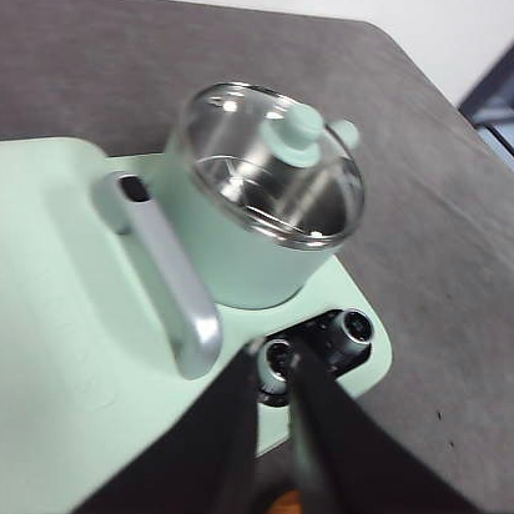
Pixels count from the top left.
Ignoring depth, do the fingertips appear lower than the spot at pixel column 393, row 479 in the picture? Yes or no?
no
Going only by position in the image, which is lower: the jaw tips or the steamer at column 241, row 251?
the jaw tips
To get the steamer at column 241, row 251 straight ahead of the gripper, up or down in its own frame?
down
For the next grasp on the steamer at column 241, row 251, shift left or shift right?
left
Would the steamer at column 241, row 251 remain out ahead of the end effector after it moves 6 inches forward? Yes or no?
yes
